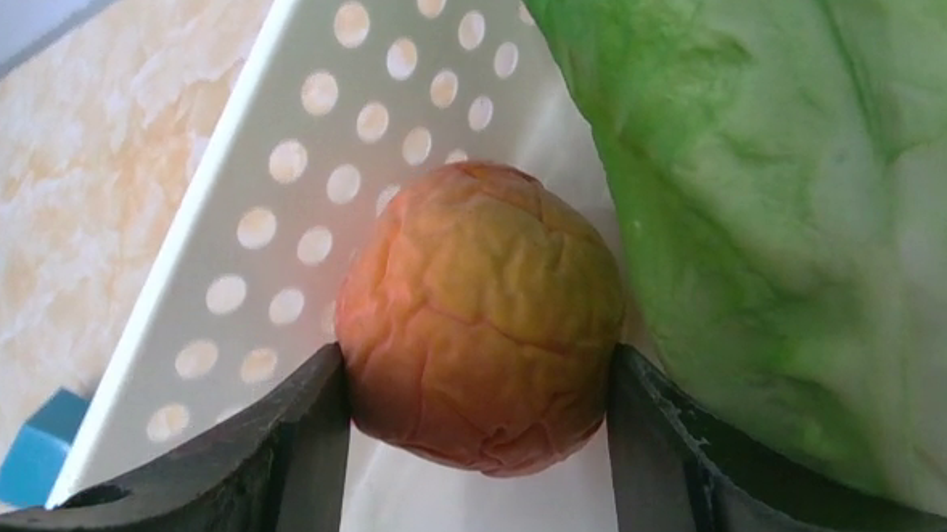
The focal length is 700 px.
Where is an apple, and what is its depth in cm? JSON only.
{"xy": [481, 309], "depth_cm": 12.8}
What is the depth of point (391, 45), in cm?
14.1
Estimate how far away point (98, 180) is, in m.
0.298
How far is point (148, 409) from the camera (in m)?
0.114
